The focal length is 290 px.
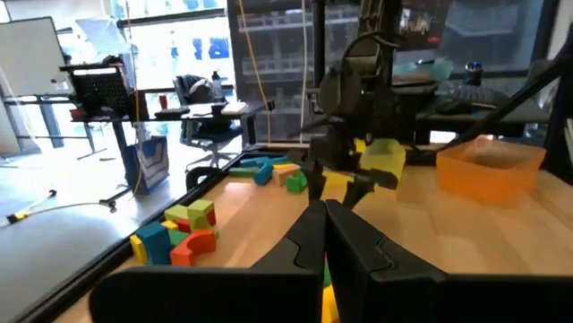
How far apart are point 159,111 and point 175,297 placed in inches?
92.95

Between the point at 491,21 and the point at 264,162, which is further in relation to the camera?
the point at 491,21

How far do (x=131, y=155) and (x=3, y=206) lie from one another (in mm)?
1216

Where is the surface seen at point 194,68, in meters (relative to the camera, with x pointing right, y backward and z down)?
(-1.151, -3.522, -1.166)

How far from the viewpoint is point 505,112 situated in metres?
0.608

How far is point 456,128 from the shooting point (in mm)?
888

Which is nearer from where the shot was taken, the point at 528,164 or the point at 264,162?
the point at 528,164

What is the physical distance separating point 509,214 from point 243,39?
338.3 cm

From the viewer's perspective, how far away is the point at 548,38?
269.7 centimetres

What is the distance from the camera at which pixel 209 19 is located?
10.989 ft

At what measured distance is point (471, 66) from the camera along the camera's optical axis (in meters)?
2.174

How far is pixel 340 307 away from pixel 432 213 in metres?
0.460

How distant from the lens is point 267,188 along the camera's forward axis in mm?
615

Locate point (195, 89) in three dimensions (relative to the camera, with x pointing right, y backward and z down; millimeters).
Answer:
(-943, -2915, -757)

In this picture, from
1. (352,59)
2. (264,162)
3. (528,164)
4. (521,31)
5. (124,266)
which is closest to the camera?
(124,266)

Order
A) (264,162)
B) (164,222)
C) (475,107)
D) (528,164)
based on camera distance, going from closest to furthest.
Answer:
(164,222), (528,164), (264,162), (475,107)

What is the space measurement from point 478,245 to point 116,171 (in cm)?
372.5

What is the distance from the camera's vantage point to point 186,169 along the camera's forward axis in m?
3.207

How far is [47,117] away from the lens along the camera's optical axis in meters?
3.632

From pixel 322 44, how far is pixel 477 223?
86.9cm

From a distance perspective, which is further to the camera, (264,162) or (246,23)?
(246,23)

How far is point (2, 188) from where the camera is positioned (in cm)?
299.8

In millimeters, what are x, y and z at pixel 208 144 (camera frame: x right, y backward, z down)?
(-844, -3019, -214)
